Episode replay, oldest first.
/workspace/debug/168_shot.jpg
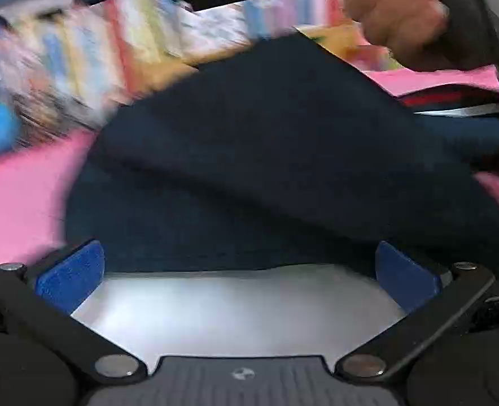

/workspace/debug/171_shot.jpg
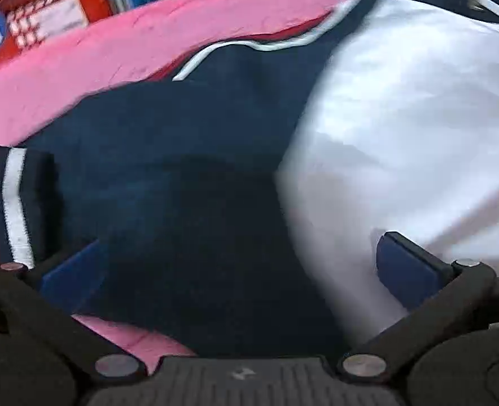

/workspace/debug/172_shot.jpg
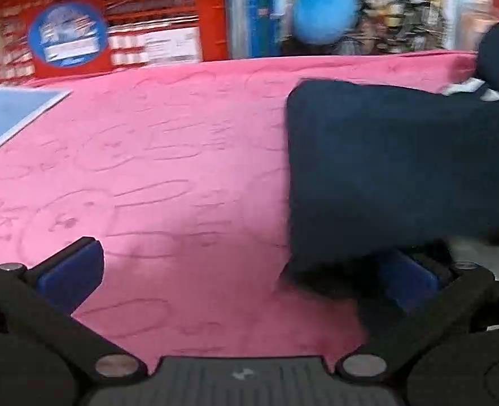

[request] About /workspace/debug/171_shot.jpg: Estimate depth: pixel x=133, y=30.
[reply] about 39.4 centimeters
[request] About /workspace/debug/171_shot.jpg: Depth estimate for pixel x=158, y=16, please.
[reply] about 39.7 centimeters
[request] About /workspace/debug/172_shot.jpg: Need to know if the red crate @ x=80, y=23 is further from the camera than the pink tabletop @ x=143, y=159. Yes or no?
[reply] yes
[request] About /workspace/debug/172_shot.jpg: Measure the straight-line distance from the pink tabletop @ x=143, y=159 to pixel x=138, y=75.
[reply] about 16.9 centimeters
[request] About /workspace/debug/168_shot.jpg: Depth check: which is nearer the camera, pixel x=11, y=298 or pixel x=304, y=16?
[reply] pixel x=11, y=298
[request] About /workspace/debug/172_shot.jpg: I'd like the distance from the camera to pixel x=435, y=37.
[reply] about 45.1 centimeters
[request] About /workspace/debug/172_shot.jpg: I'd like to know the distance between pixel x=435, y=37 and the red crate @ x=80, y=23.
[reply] about 42.0 centimeters
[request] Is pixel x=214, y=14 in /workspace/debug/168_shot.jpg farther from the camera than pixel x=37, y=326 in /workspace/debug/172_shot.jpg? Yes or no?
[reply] yes
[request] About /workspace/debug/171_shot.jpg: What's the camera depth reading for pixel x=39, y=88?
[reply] about 36.0 centimeters
